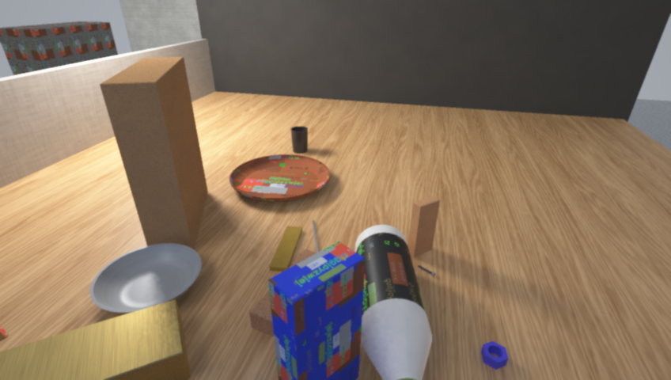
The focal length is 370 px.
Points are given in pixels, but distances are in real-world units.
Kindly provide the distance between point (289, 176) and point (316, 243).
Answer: approx. 20.2 cm
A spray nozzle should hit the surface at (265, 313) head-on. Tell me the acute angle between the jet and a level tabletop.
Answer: approx. 89 degrees
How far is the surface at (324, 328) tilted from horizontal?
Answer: approx. 90 degrees
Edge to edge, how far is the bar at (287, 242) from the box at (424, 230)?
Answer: approx. 14.1 cm
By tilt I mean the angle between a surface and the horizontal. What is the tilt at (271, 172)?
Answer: approx. 0 degrees
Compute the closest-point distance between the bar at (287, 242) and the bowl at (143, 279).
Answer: approx. 7.5 cm
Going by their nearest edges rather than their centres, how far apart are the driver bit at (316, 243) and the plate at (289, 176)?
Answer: approx. 5.4 cm
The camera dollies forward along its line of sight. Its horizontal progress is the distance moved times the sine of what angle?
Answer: approx. 62 degrees
